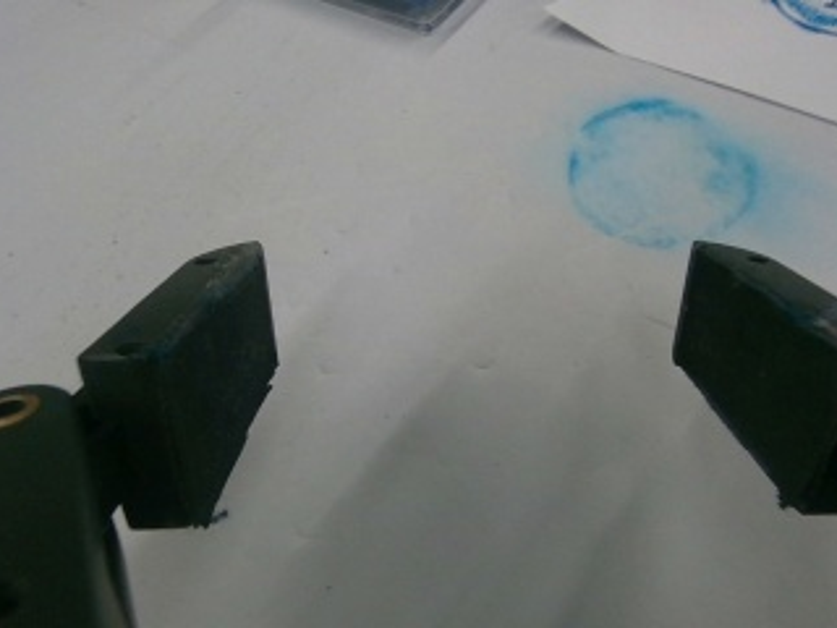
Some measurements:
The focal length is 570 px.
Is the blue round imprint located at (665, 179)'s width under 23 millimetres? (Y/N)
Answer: N
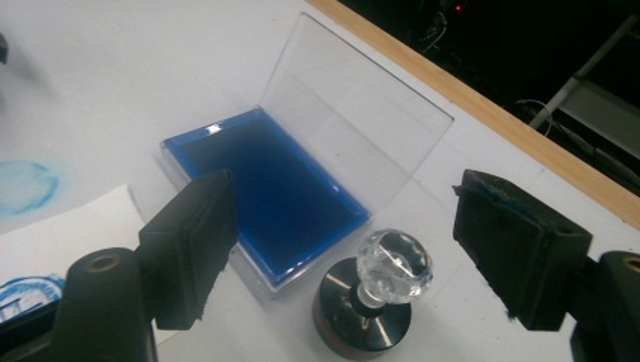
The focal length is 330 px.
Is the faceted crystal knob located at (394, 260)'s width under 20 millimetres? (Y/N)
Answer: N
